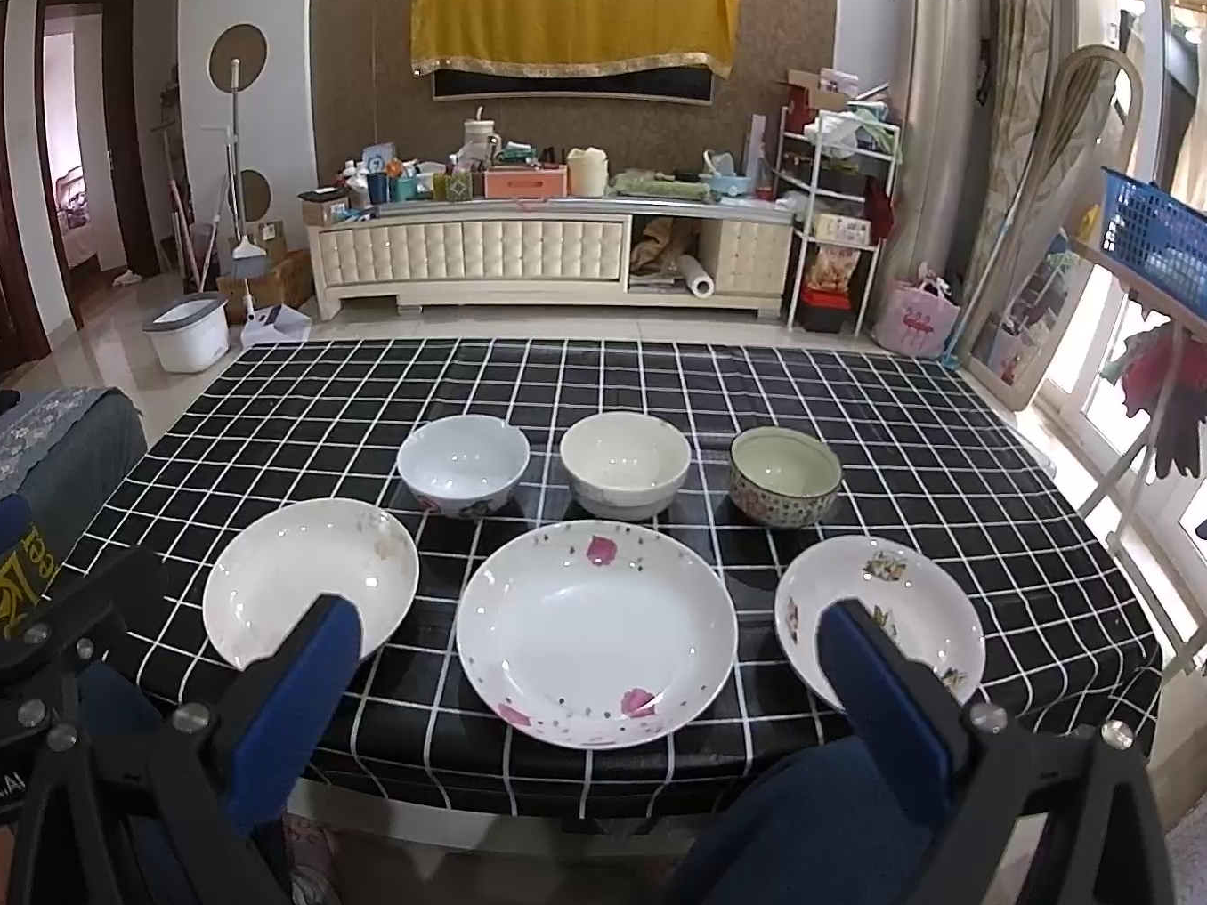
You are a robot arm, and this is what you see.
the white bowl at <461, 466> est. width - 11.2 centimeters
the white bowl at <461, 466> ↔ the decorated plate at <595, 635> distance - 20.1 centimeters
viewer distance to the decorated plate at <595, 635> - 36.3 centimeters
